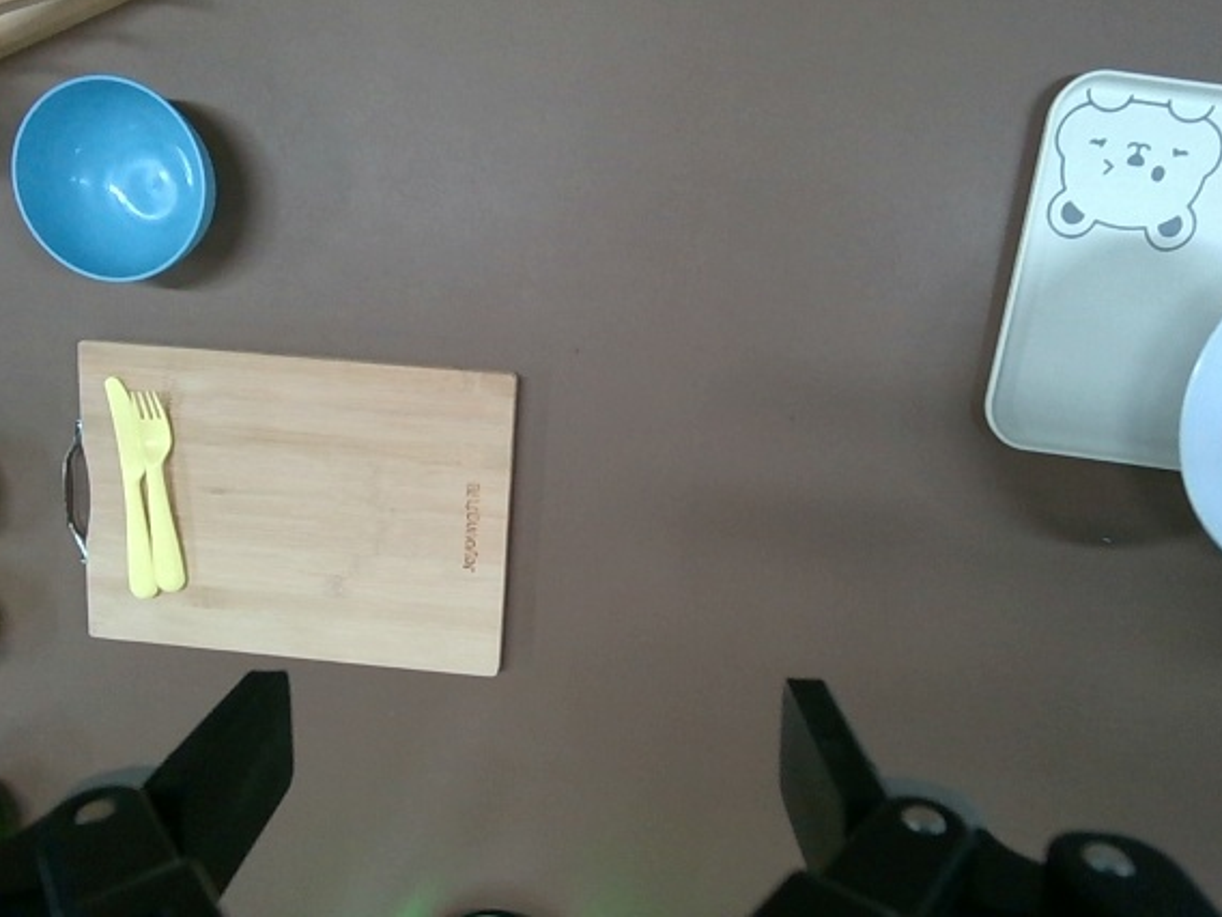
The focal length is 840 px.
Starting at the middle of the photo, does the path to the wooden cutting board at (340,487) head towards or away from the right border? Away from.
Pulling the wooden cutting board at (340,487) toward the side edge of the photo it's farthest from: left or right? Right.
